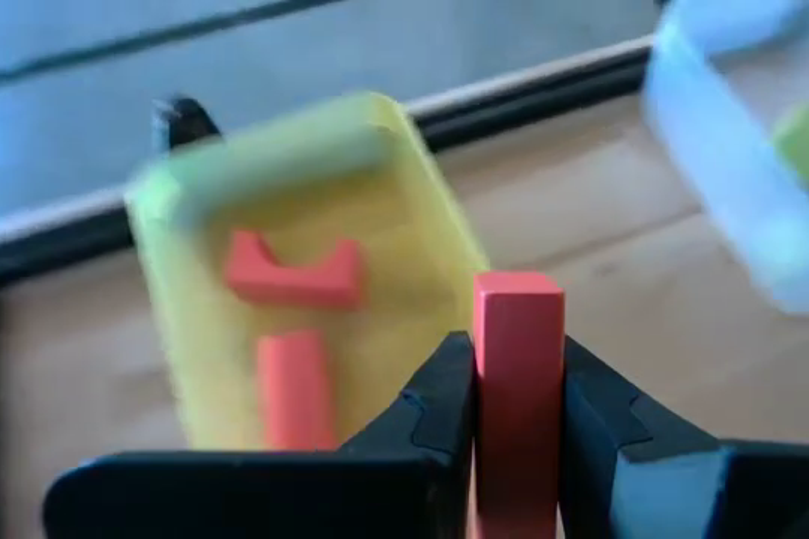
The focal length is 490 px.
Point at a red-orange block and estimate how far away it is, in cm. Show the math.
Location: (517, 373)
Edges: (477, 404), (561, 407)
Apparent size = √((561 - 477)² + (407 - 404)²) = 84 px
Actual size ≈ 1.4 cm
Depth = focal length · actual size / apparent size = 490 · 1.4 / 84 = 8.2 cm
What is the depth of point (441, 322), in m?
0.259
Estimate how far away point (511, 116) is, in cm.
30.3
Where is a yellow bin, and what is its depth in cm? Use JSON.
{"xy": [177, 195], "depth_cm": 23.5}
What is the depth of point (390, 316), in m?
0.260
